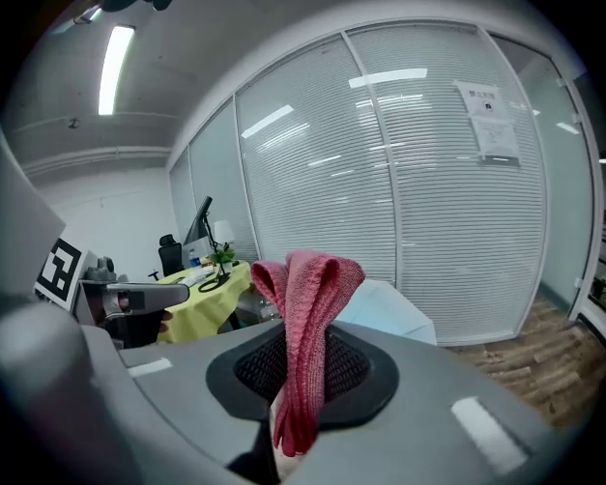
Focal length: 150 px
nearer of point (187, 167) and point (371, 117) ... point (371, 117)
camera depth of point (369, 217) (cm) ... 86.9
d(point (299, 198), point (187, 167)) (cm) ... 205.1
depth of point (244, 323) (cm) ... 154.0
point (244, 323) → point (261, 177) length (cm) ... 159.5
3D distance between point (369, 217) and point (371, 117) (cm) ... 63.7
